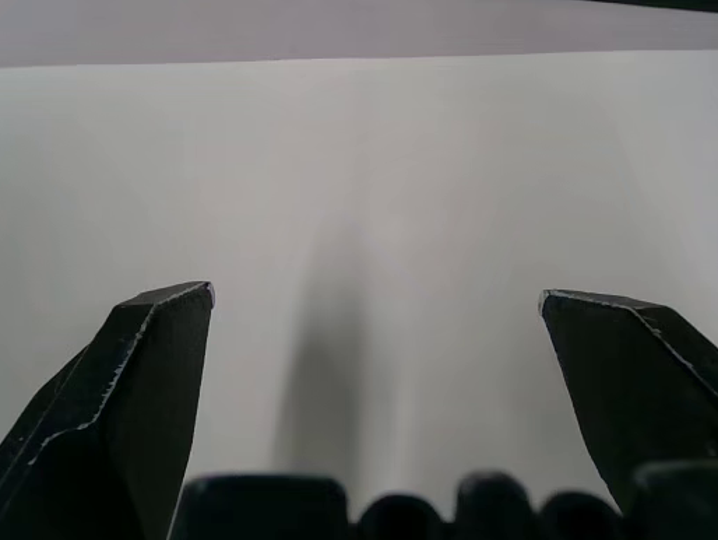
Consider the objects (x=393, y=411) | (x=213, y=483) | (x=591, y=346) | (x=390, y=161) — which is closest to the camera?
(x=213, y=483)

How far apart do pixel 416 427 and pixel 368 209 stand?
66 millimetres

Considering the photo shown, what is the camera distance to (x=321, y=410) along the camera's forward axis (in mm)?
121

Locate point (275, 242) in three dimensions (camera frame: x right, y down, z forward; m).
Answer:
(-0.023, -0.007, 0.151)

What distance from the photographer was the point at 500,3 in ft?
0.772

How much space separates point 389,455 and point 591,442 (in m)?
0.043

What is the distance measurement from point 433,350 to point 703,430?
6.9cm

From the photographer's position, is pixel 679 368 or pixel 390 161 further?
pixel 390 161

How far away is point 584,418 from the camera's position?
0.088 m

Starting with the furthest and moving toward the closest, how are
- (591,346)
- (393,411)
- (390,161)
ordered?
(390,161) → (393,411) → (591,346)

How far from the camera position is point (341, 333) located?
0.133m

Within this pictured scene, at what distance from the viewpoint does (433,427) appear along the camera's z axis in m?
0.118

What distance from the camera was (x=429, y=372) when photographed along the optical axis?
12.6 cm

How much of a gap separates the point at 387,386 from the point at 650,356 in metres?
0.062

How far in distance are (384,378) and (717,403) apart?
0.236 feet

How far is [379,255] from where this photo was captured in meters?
0.148

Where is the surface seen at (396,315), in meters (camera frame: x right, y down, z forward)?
(0.009, 0.011, 0.136)

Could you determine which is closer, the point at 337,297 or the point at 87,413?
the point at 87,413

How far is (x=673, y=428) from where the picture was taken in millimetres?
68

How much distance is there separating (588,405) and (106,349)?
0.071 metres

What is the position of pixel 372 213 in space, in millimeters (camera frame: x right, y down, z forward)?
(4, -16, 157)

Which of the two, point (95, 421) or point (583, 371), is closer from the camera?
point (95, 421)

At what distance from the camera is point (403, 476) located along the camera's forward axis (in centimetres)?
11.1
